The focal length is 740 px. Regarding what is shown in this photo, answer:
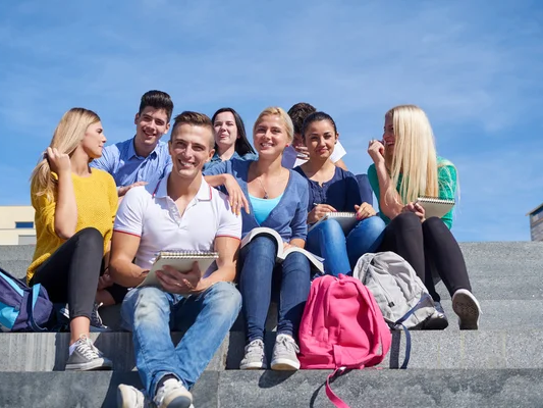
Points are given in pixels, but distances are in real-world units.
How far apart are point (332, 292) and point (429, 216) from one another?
1.02m

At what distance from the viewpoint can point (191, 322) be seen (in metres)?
3.24

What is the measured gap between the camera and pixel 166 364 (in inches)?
107

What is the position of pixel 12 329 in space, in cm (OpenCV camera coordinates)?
(-116, 56, 330)

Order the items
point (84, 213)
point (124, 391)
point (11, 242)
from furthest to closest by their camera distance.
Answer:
1. point (11, 242)
2. point (84, 213)
3. point (124, 391)

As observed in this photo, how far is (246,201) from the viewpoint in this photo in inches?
145

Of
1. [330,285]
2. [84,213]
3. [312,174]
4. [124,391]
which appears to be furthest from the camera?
[312,174]

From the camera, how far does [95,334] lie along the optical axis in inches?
123

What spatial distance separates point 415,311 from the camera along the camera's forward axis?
330 centimetres

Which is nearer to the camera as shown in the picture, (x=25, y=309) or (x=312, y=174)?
(x=25, y=309)

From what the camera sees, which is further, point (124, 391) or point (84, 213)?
point (84, 213)

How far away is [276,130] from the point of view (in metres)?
4.00

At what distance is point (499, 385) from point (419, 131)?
184cm

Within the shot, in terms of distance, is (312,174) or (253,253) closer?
(253,253)

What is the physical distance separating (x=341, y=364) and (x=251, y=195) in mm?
1304

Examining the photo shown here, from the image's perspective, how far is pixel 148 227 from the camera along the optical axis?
3.40m

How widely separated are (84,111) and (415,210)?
1.86 meters

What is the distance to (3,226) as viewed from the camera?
29.7m

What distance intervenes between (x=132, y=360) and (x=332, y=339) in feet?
2.80

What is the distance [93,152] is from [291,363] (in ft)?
5.81

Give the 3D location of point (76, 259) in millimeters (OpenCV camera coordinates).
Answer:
(-861, 246, 3263)

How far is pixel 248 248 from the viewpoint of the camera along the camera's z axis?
3.38 m

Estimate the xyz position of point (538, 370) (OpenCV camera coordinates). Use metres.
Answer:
(0.98, 0.61, 2.75)
